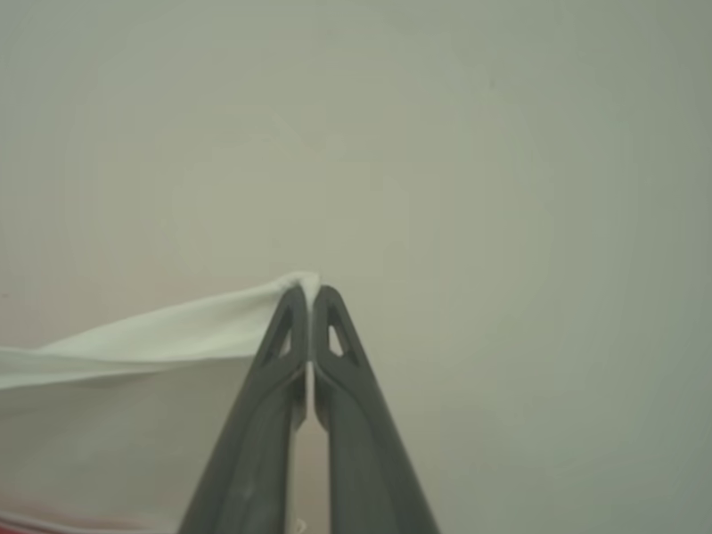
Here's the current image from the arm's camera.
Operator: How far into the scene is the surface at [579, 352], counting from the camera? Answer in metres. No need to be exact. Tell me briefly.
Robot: 0.35m or so.
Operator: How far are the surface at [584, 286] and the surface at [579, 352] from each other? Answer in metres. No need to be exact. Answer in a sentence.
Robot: It's about 0.05m.
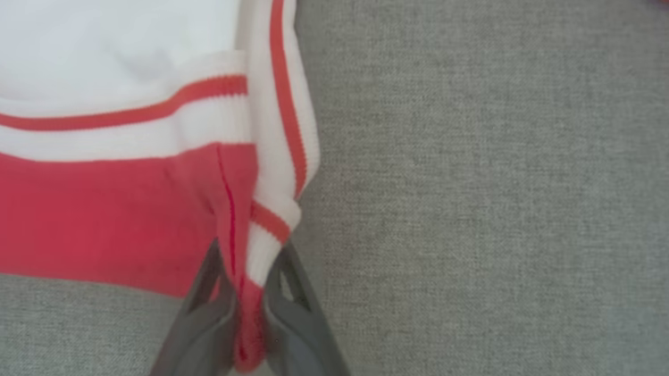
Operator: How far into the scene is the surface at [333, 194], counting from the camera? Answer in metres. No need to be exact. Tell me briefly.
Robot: 0.15m or so.
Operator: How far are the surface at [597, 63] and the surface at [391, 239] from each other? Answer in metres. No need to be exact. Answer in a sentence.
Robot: It's about 0.09m.
